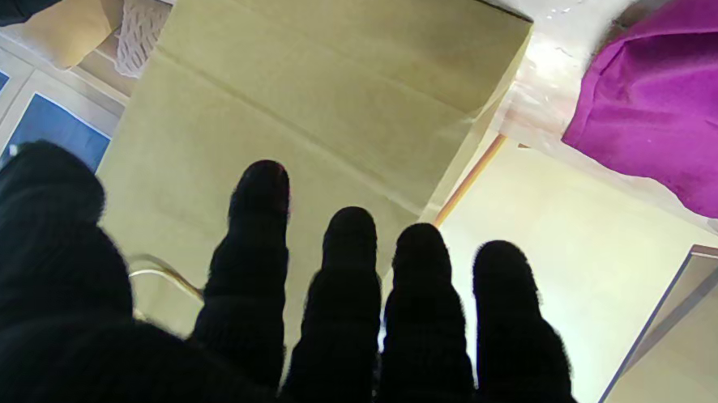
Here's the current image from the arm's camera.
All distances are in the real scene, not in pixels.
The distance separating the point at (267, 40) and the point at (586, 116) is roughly 9.3 in.
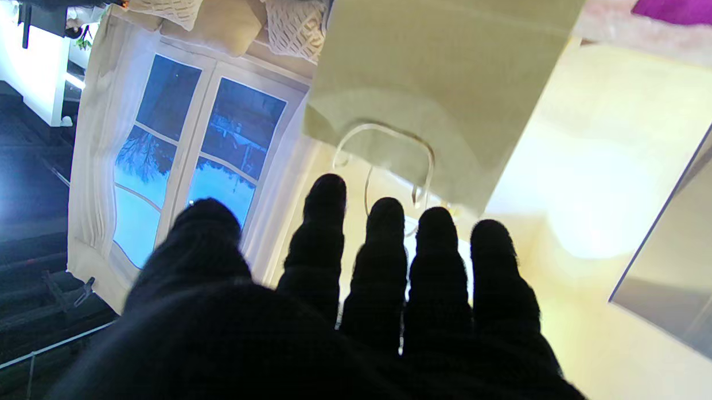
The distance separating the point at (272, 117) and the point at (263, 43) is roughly 8.6 in.
